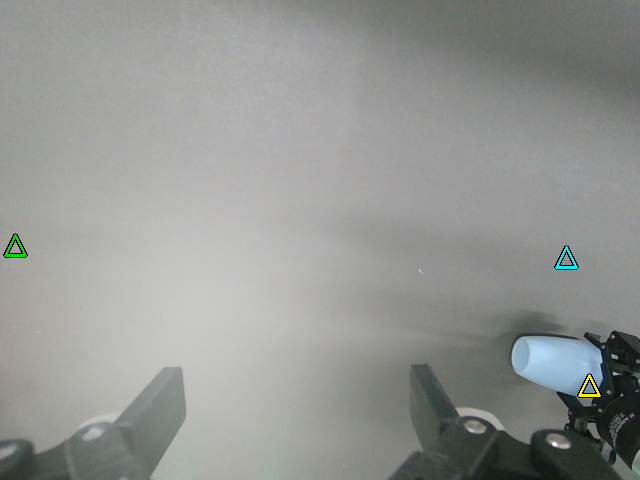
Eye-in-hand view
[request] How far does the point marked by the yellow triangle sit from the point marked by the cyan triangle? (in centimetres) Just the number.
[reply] 16.4
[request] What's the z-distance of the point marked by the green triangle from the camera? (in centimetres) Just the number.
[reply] 51.3
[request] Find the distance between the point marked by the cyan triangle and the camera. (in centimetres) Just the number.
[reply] 51.9
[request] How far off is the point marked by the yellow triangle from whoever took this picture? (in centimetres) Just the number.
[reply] 48.5
